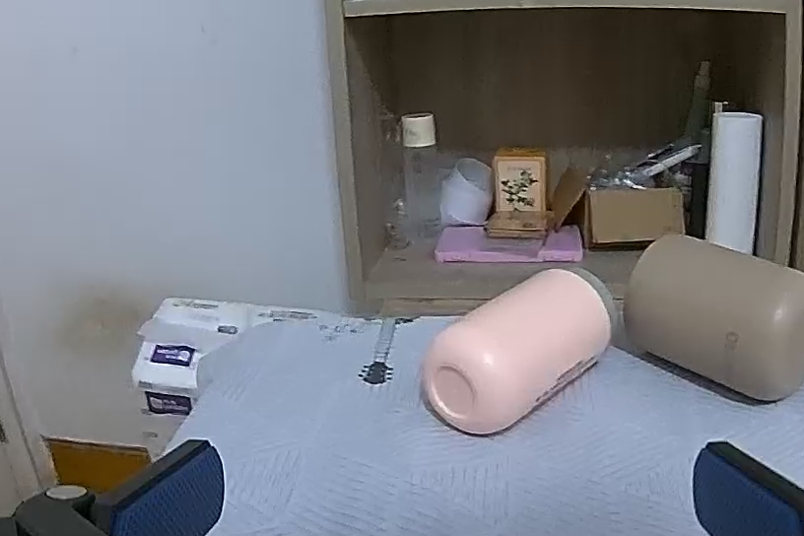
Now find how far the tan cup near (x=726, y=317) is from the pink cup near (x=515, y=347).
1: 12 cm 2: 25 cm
1
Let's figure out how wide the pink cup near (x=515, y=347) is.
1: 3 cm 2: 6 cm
2
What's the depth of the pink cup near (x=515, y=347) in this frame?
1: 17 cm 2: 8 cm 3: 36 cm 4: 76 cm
3
